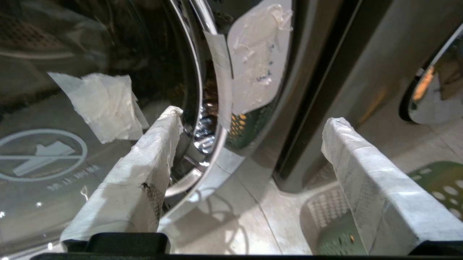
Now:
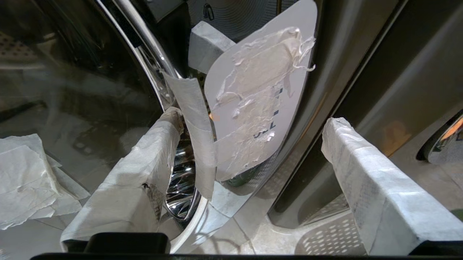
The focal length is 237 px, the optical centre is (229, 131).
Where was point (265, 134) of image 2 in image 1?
[265, 79]
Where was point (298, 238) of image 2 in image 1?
[303, 202]
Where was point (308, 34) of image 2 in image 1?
[287, 8]
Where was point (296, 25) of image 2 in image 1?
[278, 2]
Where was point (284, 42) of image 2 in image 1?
[272, 13]
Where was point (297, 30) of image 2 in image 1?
[279, 6]
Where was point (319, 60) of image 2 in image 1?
[299, 25]
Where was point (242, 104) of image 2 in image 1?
[249, 53]
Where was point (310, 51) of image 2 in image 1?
[290, 18]
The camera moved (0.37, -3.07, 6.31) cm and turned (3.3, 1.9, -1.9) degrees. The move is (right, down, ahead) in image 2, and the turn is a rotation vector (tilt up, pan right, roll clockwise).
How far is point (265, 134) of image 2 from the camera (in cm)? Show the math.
Same point in image 1: (265, 79)
Lens distortion: small
Without the rotation = (265, 79) rotated by (-3.3, -1.9, 1.9) degrees = (258, 94)
Disparity in y = 94 − 134 = -40 px
Pixels from centre = 94 − 131 = -37 px
Depth = (focal length × move down − pixels from centre × move ahead) ÷ disparity = (237 × (-3.07) − (-37) × 6.31) ÷ (-40) = (-727.59 − (-233.47)) ÷ (-40) = -494.12 ÷ (-40) = 12.4 cm
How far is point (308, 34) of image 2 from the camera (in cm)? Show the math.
Same point in image 1: (287, 8)
Lens distortion: small
Without the rotation = (287, 8) rotated by (-3.3, -1.9, 1.9) degrees = (281, 27)
Disparity in x = 281 − 308 = -27 px
Pixels from centre = 281 − 229 = 52 px
Depth = (focal length × move right − pixels from centre × move ahead) ÷ disparity = (237 × 0.37 − 52 × 6.31) ÷ (-27) = (87.69 − 328.12) ÷ (-27) = -240.43 ÷ (-27) = 8.9 cm
